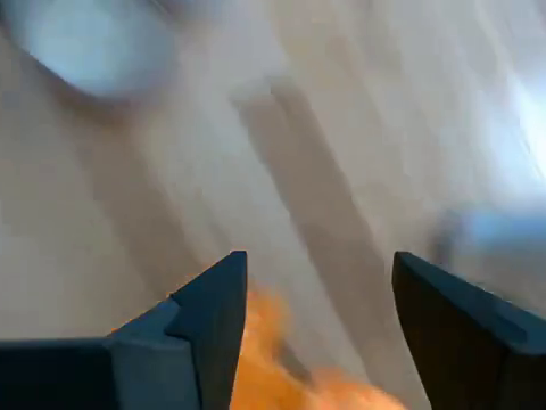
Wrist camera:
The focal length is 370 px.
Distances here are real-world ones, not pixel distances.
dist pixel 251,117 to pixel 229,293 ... 15.3 cm
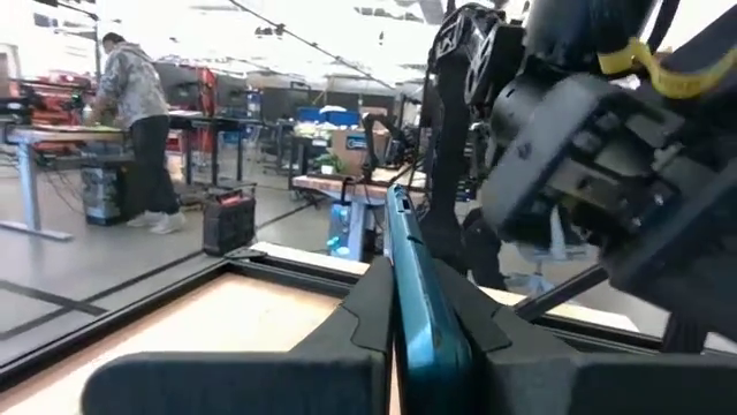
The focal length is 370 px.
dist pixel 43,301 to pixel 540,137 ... 293.5 cm
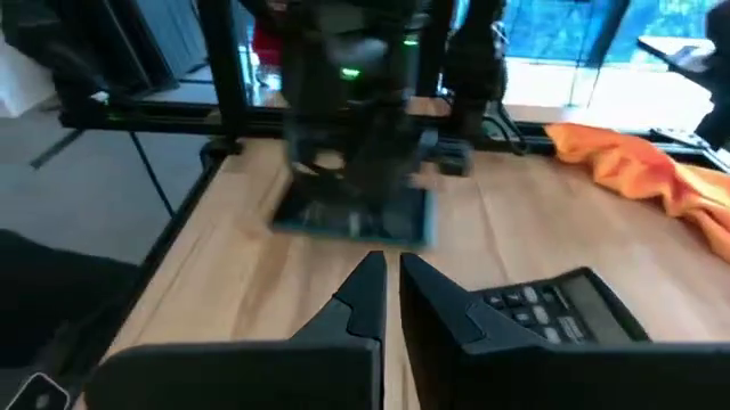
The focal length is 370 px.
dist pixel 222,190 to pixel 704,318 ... 55.8 cm
